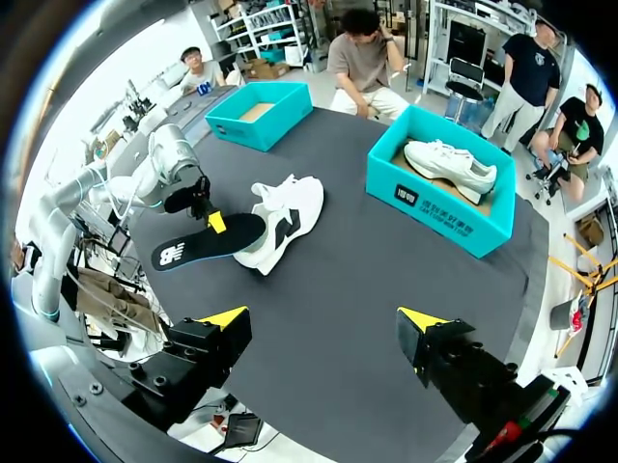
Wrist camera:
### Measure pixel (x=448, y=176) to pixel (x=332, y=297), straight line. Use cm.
45.5

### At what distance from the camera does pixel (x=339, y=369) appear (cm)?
37.7

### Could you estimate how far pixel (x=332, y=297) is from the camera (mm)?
444

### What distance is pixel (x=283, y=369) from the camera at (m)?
0.390

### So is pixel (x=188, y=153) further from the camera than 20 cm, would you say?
Yes

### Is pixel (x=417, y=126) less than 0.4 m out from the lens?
No

